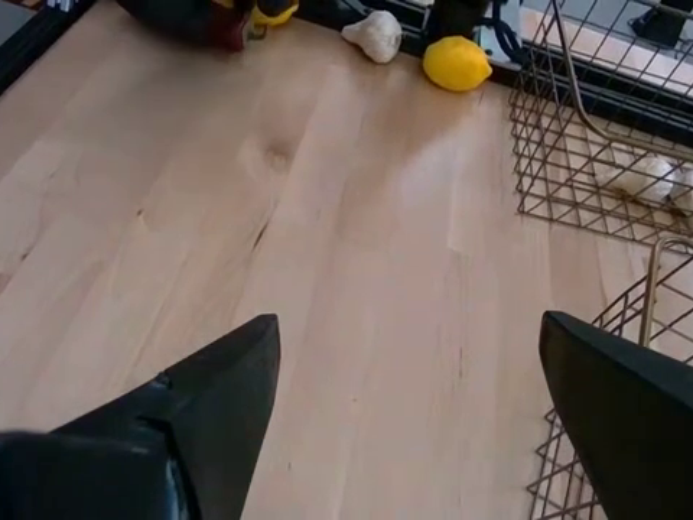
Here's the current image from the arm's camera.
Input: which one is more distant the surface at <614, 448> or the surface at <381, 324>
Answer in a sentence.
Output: I'd go with the surface at <381, 324>.
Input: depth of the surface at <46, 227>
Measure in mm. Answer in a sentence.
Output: I'd estimate 323 mm.
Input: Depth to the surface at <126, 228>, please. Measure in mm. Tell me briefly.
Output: Close to 336 mm.
